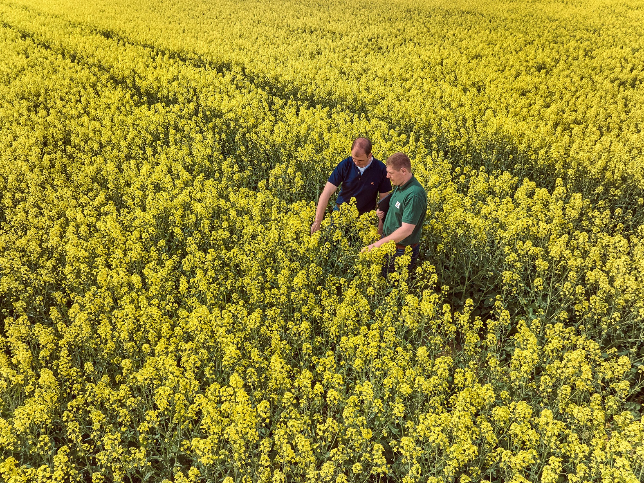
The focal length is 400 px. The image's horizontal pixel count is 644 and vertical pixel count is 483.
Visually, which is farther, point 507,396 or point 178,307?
point 178,307

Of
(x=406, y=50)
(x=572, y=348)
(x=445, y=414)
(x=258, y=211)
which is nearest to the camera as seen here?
(x=445, y=414)

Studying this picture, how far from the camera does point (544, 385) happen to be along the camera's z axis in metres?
4.48

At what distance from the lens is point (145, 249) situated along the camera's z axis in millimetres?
6813

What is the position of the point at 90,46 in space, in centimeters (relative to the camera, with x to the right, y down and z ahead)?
(-1097, -922, 1857)

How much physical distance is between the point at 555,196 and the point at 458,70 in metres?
10.4

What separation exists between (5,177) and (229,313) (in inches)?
282

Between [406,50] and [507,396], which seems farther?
[406,50]

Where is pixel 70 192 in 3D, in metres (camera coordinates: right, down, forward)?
(-4.95, -0.96, 7.70)

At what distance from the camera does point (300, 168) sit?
955cm

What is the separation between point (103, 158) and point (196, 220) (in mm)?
4017

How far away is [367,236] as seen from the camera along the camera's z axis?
6.50 metres

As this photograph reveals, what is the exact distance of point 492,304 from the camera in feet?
21.3

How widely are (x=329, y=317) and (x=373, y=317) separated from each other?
2.74ft

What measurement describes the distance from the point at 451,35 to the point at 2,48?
21750 mm

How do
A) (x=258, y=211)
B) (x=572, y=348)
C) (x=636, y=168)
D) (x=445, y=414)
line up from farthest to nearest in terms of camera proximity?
1. (x=636, y=168)
2. (x=258, y=211)
3. (x=572, y=348)
4. (x=445, y=414)

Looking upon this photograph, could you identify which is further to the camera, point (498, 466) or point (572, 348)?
point (572, 348)

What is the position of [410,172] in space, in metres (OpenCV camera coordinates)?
(1.20, -0.94, 5.50)

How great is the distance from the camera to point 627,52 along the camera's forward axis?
17061mm

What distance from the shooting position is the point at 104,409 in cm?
454

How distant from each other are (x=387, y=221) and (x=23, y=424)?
4.97m

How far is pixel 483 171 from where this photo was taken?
341 inches

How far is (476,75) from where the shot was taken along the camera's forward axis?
50.8ft
